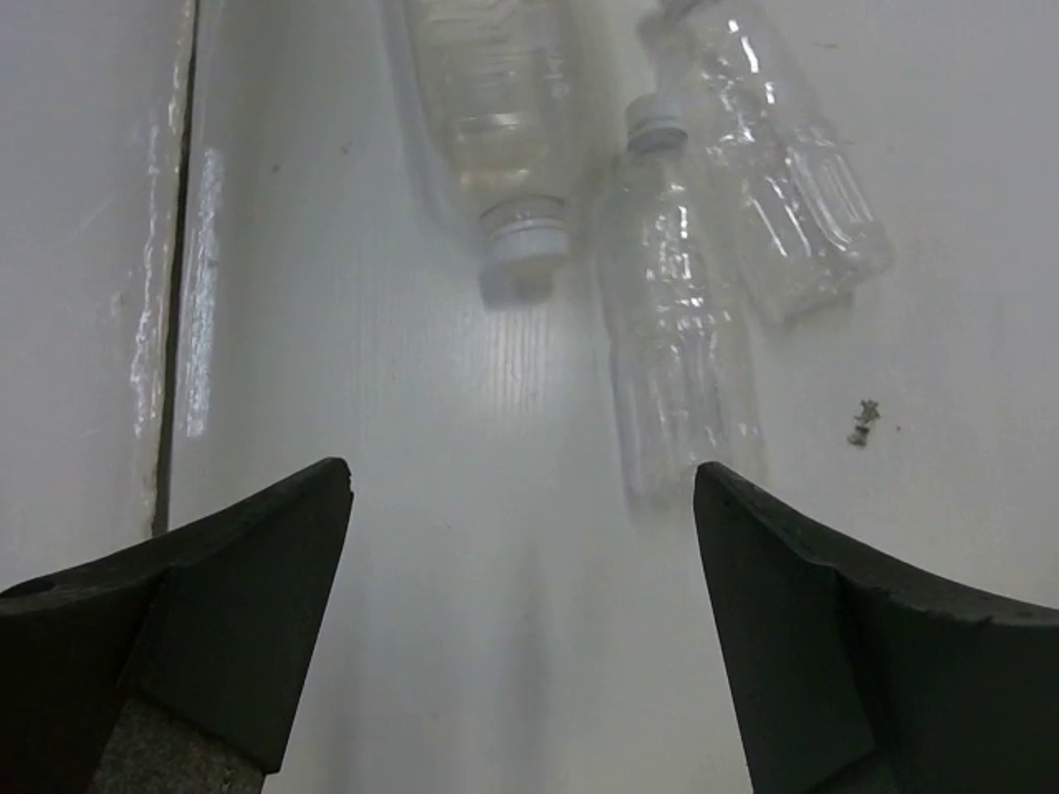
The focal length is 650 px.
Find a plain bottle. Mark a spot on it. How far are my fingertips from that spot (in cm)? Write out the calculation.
Where the fingertips would meet: pixel (518, 475), depth ≈ 14.9 cm
Plain bottle: pixel (498, 66), depth ≈ 37.6 cm
Ahead = object depth - fingertip depth = 37.6 - 14.9 = 22.7 cm
Right of the fingertips ≈ -2.1 cm
Down from the fingertips ≈ -20.9 cm
Distance = √(ahead² + right² + down²) = √(22.7² + (-2.1)² + (-20.9)²) = 30.9 cm
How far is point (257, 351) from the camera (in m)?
0.34
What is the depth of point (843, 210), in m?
0.39
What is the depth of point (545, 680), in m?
0.34
